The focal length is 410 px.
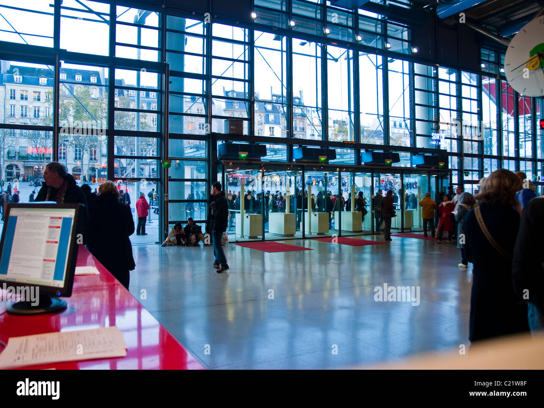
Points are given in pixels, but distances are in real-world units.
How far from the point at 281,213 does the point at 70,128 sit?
661 centimetres

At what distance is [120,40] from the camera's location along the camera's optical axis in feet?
36.9

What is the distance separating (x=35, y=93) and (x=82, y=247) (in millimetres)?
7749

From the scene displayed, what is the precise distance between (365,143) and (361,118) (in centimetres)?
93

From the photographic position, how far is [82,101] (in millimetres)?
10675

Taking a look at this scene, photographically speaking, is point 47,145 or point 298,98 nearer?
point 47,145

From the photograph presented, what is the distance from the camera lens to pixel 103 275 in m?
2.84

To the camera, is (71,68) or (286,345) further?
(71,68)

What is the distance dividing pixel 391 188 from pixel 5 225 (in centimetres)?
1462

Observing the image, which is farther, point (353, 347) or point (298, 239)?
point (298, 239)

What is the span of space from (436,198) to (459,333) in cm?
1335

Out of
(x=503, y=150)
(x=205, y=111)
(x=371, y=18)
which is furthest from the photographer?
(x=503, y=150)

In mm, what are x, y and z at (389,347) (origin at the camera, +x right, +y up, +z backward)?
(1077, -1306, -3724)

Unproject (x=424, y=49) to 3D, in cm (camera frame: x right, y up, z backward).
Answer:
(603, 608, -1610)

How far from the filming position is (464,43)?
17.2 metres

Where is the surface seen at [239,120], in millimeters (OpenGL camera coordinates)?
(-979, 2514, -12273)

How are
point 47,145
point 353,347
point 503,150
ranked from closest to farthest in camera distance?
point 353,347
point 47,145
point 503,150

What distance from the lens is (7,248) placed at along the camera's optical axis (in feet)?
6.60

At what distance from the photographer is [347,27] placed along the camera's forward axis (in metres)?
14.6

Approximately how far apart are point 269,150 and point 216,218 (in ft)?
21.0

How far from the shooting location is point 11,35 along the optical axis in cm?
991

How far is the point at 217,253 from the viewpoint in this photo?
294 inches

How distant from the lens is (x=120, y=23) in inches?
442
